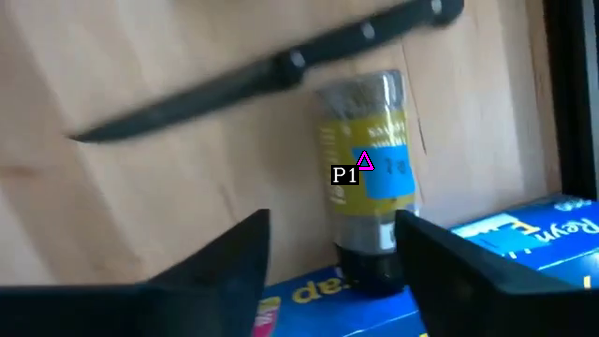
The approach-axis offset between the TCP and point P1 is 3.8 centimeters.
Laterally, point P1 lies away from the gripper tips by 1.7 centimeters right.
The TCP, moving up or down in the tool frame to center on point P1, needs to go 1.0 centimeters up.
